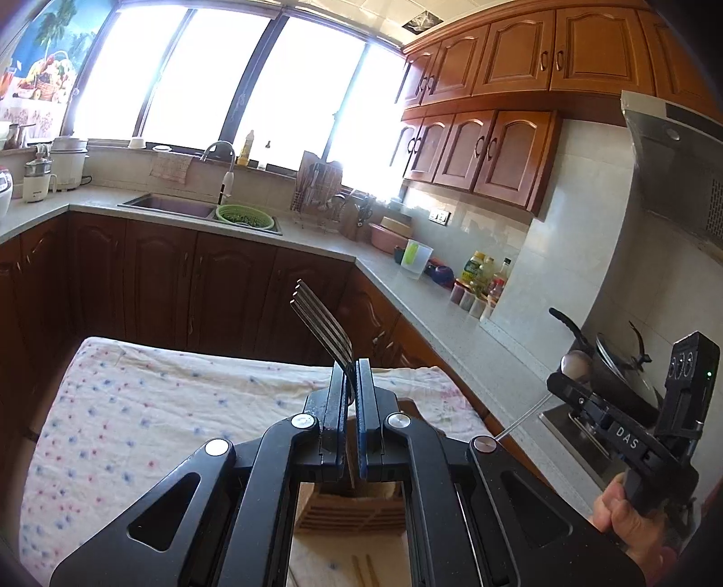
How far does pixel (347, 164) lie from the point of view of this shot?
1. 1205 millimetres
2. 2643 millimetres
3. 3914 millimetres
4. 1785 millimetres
4
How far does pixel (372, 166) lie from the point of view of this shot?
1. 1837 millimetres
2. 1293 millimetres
1
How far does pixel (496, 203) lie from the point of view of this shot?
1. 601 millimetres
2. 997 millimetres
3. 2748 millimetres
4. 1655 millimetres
2
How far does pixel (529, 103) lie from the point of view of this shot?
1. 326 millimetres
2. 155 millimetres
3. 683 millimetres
3
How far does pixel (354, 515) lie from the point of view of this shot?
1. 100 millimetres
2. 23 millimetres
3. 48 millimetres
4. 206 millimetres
4
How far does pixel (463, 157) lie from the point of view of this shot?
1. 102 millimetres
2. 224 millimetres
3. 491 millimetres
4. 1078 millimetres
4
